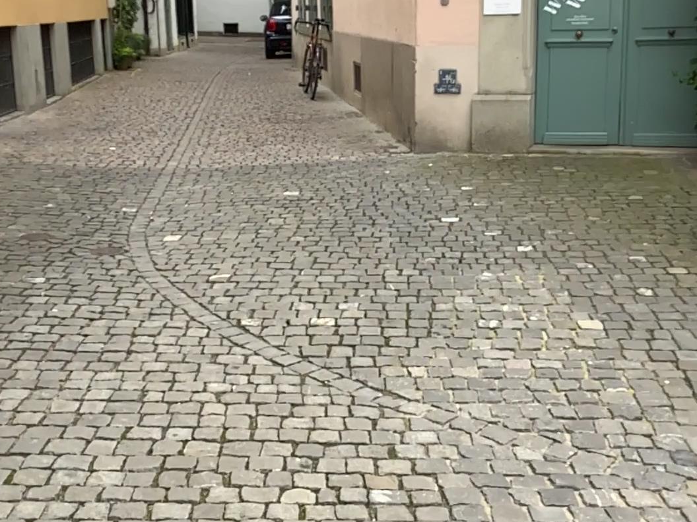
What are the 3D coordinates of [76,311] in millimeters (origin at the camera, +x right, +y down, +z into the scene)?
(-1233, 229, 4752)

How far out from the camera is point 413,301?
5001 millimetres

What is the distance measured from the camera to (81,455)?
3298 millimetres

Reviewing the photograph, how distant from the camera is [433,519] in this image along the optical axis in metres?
2.96

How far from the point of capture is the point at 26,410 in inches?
143

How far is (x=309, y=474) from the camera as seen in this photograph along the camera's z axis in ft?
10.6

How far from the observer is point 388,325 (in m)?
4.66

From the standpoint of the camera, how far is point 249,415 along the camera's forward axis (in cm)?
367

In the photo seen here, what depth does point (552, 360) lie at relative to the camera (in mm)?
4227

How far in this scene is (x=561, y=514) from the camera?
3.01m
